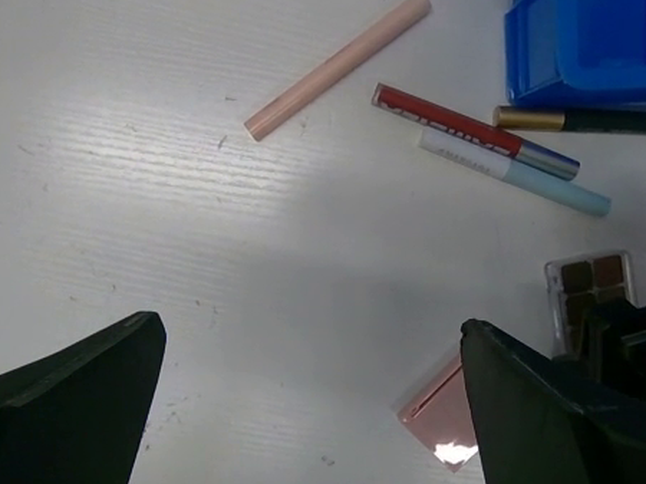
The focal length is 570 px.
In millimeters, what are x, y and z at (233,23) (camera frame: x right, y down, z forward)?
(-52, -128, 335)

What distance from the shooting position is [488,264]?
350 millimetres

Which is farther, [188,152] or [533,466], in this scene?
[188,152]

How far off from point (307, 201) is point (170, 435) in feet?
0.562

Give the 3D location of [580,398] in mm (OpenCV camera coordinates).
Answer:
(41, 25, 88)

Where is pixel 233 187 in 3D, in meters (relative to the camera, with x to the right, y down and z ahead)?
(-0.054, -0.033, 0.342)

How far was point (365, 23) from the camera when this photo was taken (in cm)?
33.8

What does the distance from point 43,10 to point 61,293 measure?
16.6 cm

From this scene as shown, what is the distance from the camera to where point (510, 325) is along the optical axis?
353mm

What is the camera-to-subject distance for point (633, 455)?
6.3 centimetres

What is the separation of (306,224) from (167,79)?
0.388 feet

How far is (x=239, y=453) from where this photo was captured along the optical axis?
355 millimetres

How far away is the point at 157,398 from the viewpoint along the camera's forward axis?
1.149ft

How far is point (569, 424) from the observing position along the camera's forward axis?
0.081 meters

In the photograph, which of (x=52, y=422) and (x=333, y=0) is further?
(x=333, y=0)

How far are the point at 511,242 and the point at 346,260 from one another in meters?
0.104

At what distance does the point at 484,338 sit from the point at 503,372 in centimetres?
1.6

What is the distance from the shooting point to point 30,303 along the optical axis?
1.128ft

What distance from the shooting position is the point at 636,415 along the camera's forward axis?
8.1 cm

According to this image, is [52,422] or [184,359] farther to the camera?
[184,359]

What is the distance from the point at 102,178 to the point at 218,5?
0.123m
